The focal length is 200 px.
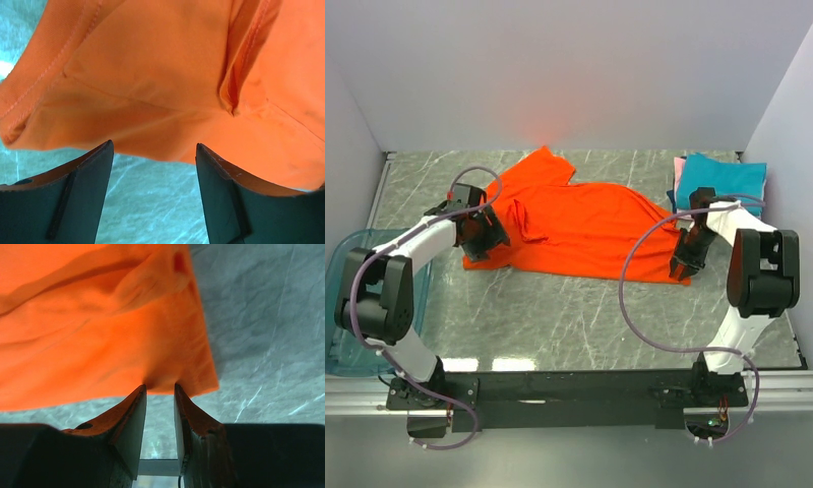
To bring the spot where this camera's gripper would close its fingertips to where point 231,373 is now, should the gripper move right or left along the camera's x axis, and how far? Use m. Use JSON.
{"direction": "right", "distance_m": 0.052}

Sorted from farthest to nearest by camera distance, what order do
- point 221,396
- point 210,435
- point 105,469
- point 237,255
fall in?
point 221,396, point 237,255, point 105,469, point 210,435

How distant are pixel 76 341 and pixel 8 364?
0.071 metres

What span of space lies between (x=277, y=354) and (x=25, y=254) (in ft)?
0.482

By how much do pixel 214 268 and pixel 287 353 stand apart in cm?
7.4

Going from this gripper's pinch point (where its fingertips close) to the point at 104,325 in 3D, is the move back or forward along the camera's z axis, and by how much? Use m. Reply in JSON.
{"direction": "back", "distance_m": 0.028}

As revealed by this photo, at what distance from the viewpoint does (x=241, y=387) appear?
0.158 m

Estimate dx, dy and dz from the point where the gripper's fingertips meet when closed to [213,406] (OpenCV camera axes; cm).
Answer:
(5.0, 2.0, 3.8)

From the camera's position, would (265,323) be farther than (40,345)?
No

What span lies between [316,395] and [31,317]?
207 mm

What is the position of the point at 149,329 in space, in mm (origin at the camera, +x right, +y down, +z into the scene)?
(-10, -21, 119)

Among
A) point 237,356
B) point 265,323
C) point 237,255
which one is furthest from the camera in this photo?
point 237,356

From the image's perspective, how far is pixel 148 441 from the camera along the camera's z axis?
291 mm

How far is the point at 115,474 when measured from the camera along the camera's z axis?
0.230 feet

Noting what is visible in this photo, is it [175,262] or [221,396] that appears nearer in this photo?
[175,262]

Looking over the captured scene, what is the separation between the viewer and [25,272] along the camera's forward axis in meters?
0.099

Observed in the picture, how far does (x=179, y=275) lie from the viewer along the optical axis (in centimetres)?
9.0

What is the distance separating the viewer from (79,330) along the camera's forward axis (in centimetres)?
12.4

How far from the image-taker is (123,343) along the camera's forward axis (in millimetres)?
130

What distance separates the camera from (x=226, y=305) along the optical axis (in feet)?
0.340

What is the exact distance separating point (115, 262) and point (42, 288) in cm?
4.5

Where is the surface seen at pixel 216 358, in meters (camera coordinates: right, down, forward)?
(0.035, -0.004, 0.137)

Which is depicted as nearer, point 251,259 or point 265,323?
point 251,259

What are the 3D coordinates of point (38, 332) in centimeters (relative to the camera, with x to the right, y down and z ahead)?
(-8.0, -2.1, 12.4)

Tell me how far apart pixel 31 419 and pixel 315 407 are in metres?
0.336

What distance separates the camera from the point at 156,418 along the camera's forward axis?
0.225m

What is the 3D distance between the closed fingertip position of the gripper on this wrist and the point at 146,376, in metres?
0.015
